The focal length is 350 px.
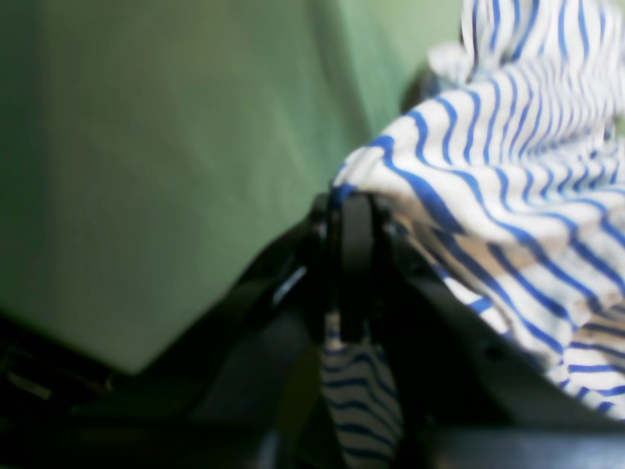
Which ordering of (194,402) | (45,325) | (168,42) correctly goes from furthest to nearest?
(168,42), (45,325), (194,402)

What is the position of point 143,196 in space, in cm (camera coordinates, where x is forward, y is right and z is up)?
(21.5, -9.8, 2.2)

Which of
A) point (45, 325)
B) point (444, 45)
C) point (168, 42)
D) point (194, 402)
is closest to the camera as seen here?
point (194, 402)

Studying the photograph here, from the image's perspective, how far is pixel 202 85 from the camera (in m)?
0.237

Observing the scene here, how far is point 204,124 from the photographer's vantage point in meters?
0.232

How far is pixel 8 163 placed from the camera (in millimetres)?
202

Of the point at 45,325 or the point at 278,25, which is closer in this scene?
the point at 45,325

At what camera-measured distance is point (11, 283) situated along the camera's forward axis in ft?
0.629

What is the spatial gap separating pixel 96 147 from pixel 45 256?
2.60 inches

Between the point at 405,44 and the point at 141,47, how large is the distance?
19.4 centimetres

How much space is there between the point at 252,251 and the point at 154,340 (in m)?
0.072

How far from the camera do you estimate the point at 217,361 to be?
6.0 cm

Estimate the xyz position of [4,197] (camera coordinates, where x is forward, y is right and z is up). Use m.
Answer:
(0.199, -0.162, 0.020)

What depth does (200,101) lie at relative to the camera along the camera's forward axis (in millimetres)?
234

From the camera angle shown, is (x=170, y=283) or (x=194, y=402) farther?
(x=170, y=283)

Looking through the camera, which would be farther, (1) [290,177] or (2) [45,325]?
(1) [290,177]

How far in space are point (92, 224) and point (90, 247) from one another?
13 mm

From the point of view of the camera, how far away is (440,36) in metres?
0.294

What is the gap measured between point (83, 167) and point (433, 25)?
284 mm

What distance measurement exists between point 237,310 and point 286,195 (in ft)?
0.549

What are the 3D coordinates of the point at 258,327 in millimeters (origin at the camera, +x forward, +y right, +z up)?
(74, -11, -19)

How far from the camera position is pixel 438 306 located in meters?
0.072

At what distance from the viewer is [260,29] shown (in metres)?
0.255
